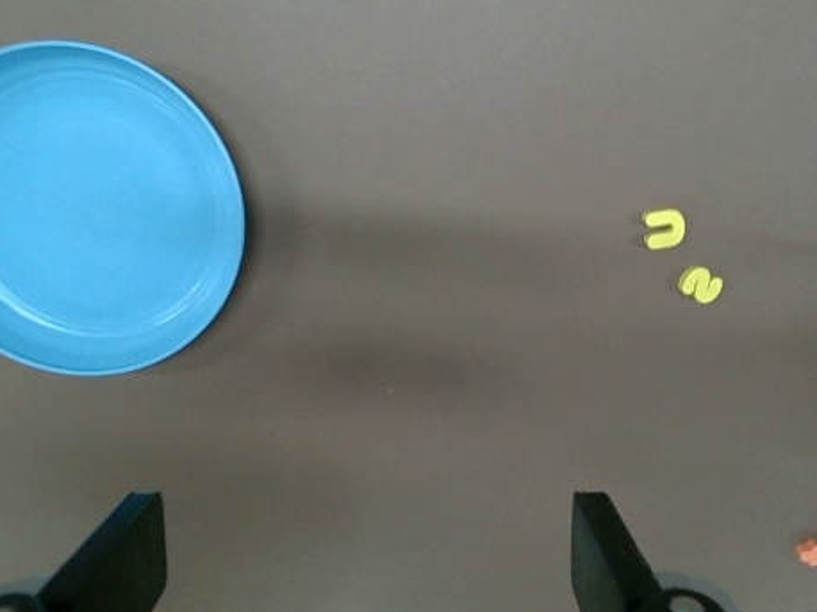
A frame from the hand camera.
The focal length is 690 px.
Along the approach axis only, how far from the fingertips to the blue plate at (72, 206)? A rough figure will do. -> 26 centimetres.
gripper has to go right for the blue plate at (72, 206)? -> No.
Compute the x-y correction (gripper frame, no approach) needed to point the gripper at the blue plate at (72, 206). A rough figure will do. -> 20 centimetres to the left, 6 centimetres up.
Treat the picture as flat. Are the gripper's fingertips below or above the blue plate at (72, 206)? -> Below.
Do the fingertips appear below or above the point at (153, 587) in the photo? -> Above.
